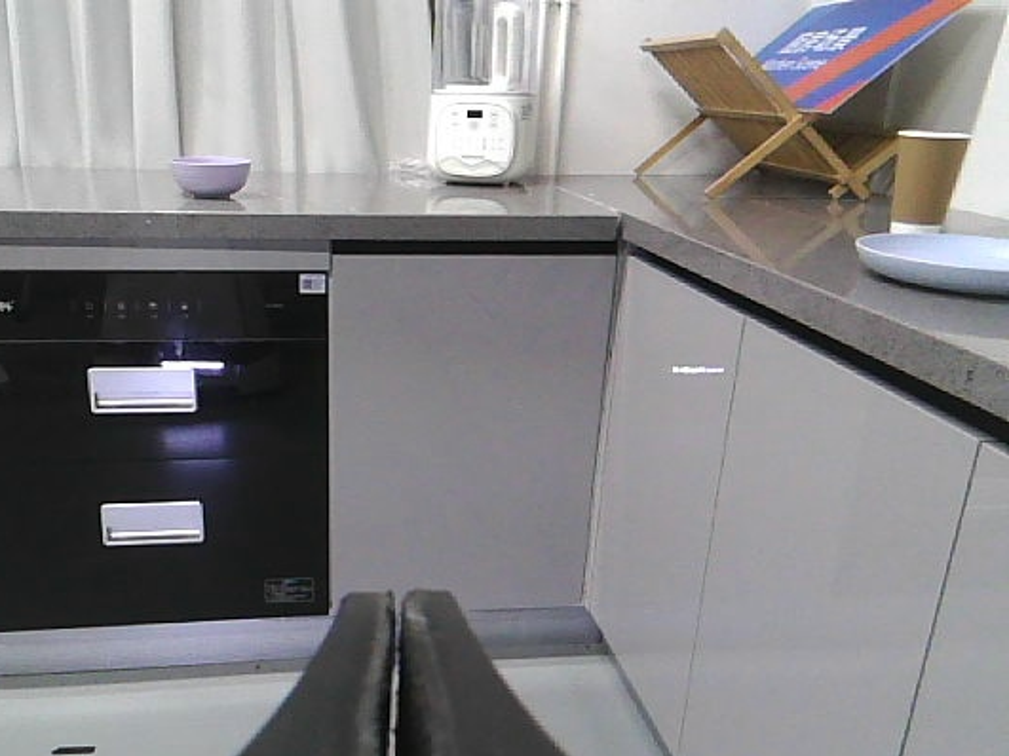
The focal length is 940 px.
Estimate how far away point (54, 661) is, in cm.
166.2
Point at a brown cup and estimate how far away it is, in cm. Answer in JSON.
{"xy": [926, 156], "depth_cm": 124.6}
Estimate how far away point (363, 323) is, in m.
1.495
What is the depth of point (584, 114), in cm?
202.0
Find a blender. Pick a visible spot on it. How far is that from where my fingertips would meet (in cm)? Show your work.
Where the fingertips would meet: at (401, 661), depth ≈ 12.0 cm
Blender: at (487, 38), depth ≈ 181.6 cm
Ahead = object depth − fingertip depth = 181.6 − 12.0 = 169.6 cm
Right of the fingertips ≈ 16.6 cm
Down from the fingertips ≈ -77.6 cm
Distance = √(ahead² + right² + down²) = √(169.6² + 16.6² + (-77.6)²) = 187.2 cm
